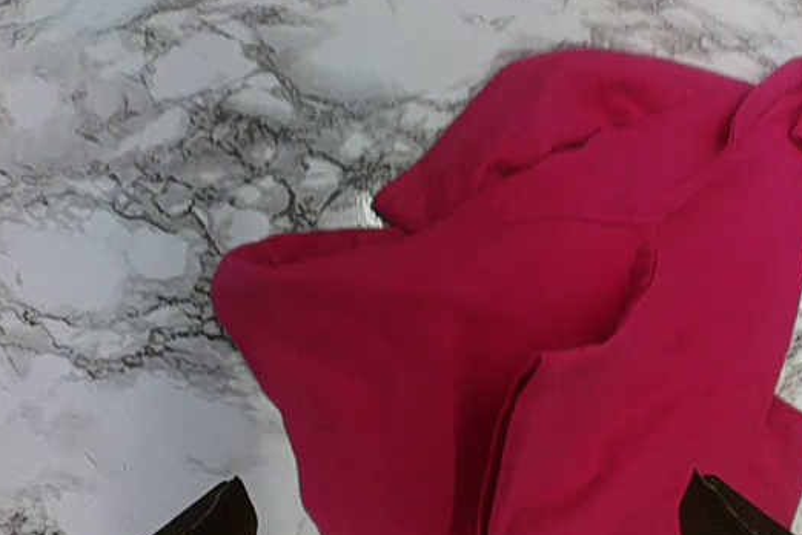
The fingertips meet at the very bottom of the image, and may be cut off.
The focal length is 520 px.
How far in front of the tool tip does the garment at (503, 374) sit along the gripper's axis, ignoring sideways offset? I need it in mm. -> Around 89 mm to go.
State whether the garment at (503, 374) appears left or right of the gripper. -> Right, no doubt.
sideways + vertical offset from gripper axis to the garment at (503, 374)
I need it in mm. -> Move 14 mm to the right and 34 mm down.
